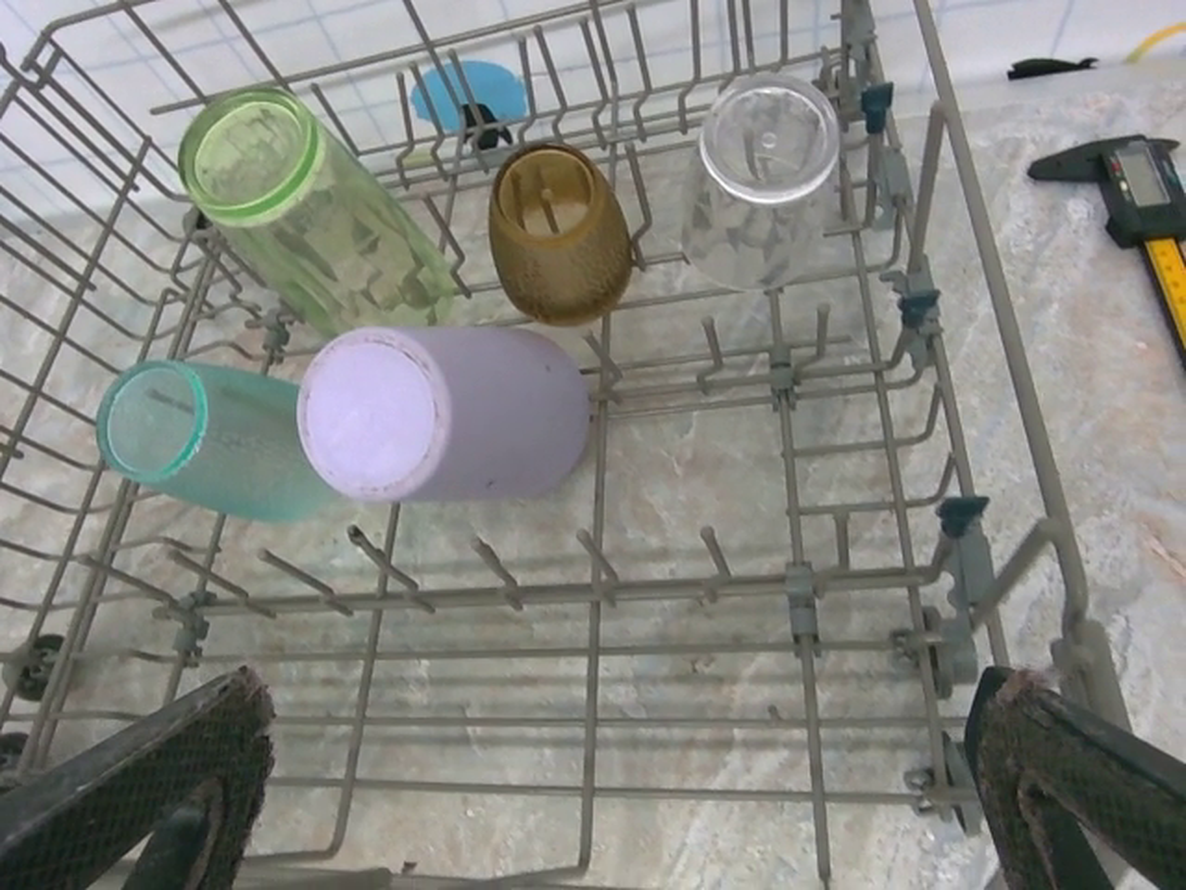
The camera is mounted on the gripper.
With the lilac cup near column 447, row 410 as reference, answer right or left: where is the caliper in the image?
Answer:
Right.
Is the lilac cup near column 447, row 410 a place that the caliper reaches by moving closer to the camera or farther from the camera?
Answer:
Closer.
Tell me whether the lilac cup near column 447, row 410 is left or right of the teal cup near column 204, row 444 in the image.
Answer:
Right.
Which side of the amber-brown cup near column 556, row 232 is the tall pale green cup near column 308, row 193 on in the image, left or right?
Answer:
Left.
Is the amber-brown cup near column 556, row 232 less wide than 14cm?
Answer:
Yes.
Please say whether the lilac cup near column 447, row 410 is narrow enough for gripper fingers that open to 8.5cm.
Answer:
Yes.
